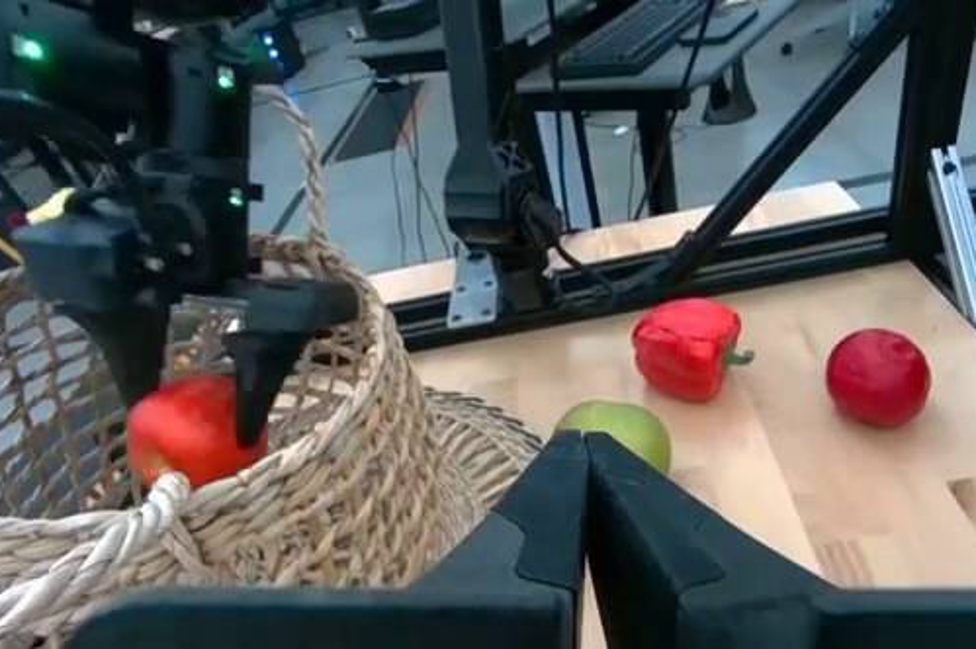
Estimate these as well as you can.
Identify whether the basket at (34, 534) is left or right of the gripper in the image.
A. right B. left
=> B
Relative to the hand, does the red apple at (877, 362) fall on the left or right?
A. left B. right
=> B
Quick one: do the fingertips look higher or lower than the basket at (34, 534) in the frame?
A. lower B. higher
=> B
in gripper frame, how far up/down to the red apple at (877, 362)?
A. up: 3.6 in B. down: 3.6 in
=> B
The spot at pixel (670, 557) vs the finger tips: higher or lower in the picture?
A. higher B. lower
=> B
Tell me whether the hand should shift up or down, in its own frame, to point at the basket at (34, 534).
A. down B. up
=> A
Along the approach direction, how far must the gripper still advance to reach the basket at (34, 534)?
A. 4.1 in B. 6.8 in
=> A
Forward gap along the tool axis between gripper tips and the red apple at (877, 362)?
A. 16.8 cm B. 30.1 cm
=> B
